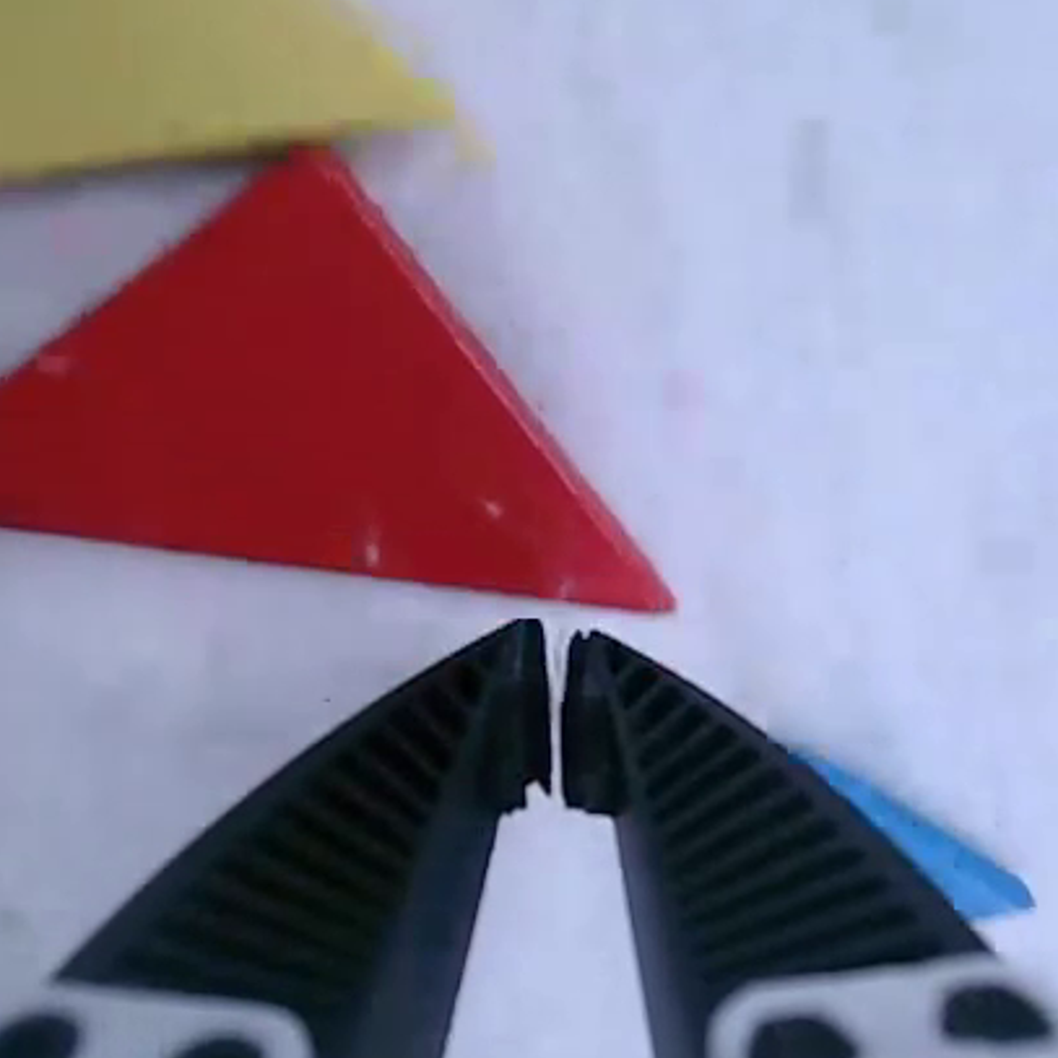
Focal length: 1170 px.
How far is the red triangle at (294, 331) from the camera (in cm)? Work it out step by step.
True size ≈ 4.8 cm
Edge pixels: (265, 561), (318, 151)
Size in the image = √((318 − 265)² + (561 − 151)²) = 413 px
Depth = focal length × true size / size in the image = 1170 × 4.8 / 413 = 13.6 cm
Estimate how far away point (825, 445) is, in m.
0.14
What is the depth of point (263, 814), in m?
0.10
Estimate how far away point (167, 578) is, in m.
0.15
